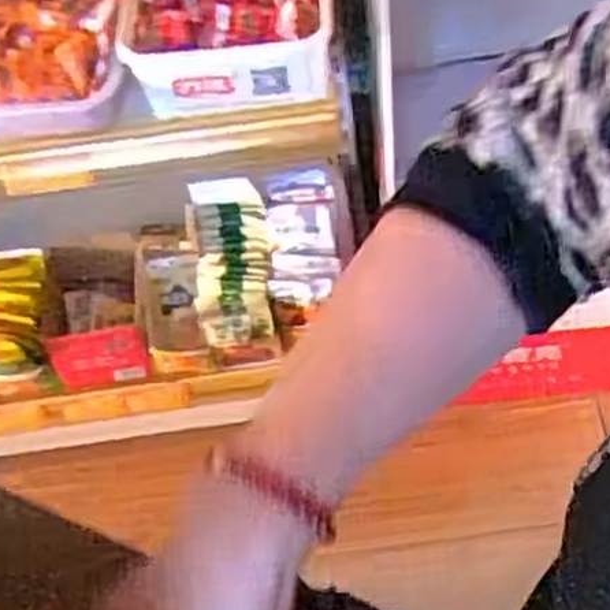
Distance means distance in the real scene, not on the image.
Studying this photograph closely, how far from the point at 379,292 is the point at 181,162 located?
881mm

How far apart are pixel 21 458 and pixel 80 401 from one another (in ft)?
0.658

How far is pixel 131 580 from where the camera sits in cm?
37.1

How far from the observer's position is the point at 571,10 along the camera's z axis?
1370 millimetres

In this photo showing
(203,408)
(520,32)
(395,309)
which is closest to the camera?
(395,309)

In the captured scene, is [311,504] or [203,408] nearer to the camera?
[311,504]

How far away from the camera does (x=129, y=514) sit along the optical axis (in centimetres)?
145.0

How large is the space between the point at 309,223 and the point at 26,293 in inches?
15.96

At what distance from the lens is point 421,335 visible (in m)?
0.347

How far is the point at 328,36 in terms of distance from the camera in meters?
1.074

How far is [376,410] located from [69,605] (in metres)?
0.138

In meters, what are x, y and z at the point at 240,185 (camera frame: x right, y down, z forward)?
(-0.091, -0.171, 1.416)

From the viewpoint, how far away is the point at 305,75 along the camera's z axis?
1.108 metres

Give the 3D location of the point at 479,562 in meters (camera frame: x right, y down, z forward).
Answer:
(0.261, 0.386, 1.395)

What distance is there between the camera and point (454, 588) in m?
1.366

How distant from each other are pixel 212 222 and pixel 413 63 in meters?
0.366

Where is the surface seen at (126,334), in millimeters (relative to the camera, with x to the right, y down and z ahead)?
(-243, 43, 1354)

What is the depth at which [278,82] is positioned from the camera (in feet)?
3.631

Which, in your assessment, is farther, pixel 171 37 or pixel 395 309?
pixel 171 37

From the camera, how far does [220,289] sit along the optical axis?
4.374ft

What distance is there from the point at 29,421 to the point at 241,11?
2.354 feet

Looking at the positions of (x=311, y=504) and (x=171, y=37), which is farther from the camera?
(x=171, y=37)

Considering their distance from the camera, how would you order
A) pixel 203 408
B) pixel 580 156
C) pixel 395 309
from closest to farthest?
pixel 580 156 → pixel 395 309 → pixel 203 408
